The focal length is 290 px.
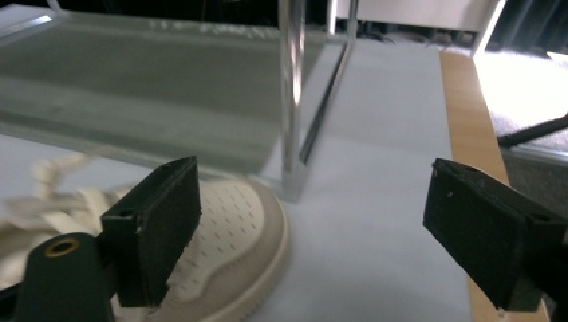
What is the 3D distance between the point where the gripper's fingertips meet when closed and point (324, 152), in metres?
0.113

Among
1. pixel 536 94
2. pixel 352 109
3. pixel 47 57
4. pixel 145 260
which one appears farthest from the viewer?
pixel 536 94

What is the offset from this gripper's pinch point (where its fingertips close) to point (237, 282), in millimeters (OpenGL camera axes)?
(-29, -46, -13)

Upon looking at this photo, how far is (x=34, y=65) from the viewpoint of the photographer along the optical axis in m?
0.344

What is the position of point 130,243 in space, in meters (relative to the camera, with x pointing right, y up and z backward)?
(-0.032, -0.018, -0.062)

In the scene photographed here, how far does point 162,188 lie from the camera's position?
0.239 ft

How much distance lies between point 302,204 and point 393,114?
0.131 meters

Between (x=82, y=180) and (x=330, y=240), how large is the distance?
0.178 m

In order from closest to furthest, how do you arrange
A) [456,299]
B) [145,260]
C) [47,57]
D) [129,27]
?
[145,260], [456,299], [47,57], [129,27]

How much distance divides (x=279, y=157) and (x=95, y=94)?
0.210 m

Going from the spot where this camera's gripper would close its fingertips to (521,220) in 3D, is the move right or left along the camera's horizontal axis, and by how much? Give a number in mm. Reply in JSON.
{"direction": "right", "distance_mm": 43}

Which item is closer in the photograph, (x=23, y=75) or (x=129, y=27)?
(x=23, y=75)

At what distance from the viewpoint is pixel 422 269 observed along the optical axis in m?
0.153

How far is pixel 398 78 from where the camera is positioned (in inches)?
12.03

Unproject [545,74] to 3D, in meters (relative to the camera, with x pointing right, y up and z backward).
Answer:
(1.233, 0.405, -1.360)

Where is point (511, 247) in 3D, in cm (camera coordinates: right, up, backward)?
(5.1, -1.9, -6.4)

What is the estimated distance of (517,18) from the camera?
1.439 metres

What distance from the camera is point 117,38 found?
1.321 feet

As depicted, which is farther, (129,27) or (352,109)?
(129,27)

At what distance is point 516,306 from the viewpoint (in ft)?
0.218

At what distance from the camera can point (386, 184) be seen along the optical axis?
0.197m

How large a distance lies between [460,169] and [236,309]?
0.104 m

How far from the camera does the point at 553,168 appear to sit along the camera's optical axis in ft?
3.106

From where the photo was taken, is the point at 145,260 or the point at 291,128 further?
the point at 291,128

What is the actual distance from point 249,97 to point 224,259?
18.8cm

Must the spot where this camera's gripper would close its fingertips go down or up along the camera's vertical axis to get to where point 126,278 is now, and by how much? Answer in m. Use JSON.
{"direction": "down", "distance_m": 0.019}

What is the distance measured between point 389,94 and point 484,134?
89 millimetres
